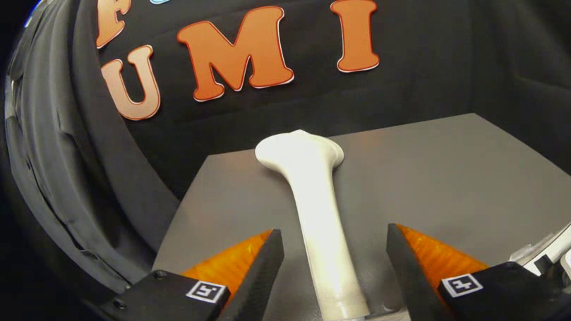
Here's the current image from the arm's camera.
Q1. What distance separates the steamer near 317,214 from the camera?
A1. 19 cm.

Q2. How far away from the viewer does the point at 256,73 sit?
A2. 71 cm.

Q3. I want to know how far the point at 277,126 is from the camera.
A3. 82 cm.

Q4. Could you estimate how far the point at 365,222 is from the camera?
A4. 20 cm.

Q5. Which is farther from the spot the photo was taken from, the point at 449,270 or the point at 393,109?
A5. The point at 393,109.

Q6. From where this photo was taken, how far away is the point at 170,136?
A6. 79 cm.

Q7. Looking at this photo, what's the depth of the point at 478,195?
A7. 18 cm.

